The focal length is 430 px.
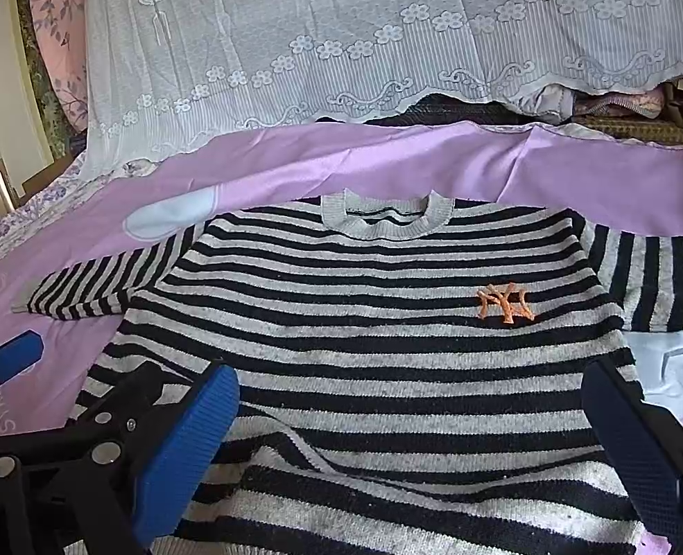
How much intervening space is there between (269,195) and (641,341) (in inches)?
18.36

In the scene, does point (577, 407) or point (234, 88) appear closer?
point (577, 407)

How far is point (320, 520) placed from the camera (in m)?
0.17

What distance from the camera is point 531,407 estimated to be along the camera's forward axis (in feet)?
0.75

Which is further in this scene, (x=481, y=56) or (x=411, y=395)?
(x=481, y=56)

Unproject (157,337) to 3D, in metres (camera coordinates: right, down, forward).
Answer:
(-0.157, 0.052, 0.336)

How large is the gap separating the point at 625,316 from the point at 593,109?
1.596 ft

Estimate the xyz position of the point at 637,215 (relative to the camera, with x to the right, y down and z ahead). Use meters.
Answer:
(0.309, -0.061, 0.369)

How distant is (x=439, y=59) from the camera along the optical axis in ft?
2.16

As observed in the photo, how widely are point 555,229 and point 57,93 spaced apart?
1660 millimetres

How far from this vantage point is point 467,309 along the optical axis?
1.051 feet

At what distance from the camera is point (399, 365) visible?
288 mm

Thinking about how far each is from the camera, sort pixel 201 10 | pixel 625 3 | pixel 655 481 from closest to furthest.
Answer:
pixel 655 481, pixel 625 3, pixel 201 10

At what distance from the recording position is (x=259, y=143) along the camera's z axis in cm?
73.1

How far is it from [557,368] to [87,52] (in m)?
1.21

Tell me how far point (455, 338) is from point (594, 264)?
14.4cm

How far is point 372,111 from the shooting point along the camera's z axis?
76.3 cm

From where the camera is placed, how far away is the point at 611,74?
51.1 centimetres

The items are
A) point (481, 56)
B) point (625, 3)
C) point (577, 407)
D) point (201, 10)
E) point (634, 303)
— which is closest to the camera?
point (577, 407)

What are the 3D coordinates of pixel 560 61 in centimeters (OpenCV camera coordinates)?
(33.9, -34.4, 55.1)

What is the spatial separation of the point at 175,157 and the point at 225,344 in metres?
0.66

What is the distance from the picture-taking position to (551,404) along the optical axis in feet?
0.74

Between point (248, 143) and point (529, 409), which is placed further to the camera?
point (248, 143)
